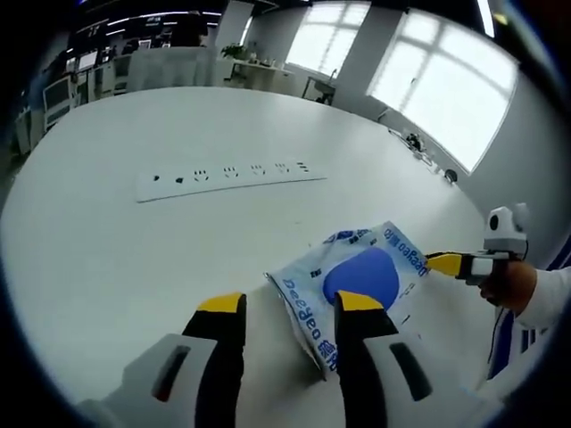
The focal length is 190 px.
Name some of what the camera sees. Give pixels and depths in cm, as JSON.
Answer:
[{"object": "white table", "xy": [134, 250], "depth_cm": 12.9}, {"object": "long white power strip", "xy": [227, 173], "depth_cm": 24.5}]

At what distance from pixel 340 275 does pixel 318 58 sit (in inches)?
148.37

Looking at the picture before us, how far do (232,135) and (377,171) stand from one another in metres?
0.355

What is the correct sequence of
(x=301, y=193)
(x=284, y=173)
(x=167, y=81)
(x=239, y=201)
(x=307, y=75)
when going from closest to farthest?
(x=239, y=201), (x=301, y=193), (x=284, y=173), (x=167, y=81), (x=307, y=75)

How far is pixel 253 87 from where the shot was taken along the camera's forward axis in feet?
9.871

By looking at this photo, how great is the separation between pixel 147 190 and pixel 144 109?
0.339 meters

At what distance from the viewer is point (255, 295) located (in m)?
0.149

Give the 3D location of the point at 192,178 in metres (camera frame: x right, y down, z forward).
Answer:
(-0.126, -0.043, 0.215)

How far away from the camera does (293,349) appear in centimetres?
12.5

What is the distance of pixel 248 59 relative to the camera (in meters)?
2.213

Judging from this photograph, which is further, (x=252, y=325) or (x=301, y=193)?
(x=301, y=193)

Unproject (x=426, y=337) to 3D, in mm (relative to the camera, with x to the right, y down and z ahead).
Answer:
(177, 164, 155)

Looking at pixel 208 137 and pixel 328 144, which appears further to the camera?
pixel 328 144

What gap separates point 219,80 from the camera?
2112 mm

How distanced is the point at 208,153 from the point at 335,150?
0.296m

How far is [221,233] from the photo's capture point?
0.180 m

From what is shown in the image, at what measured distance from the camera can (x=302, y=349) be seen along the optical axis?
12.5 centimetres

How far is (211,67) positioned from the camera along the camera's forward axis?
643mm
